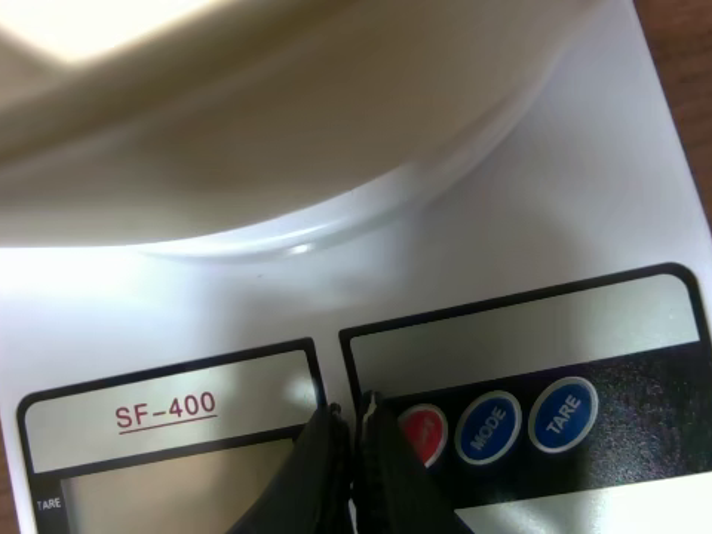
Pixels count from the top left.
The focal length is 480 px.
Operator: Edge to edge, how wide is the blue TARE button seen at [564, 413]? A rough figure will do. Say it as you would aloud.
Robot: One centimetre.
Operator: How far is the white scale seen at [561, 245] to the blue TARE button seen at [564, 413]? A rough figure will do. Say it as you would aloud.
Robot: Three centimetres.
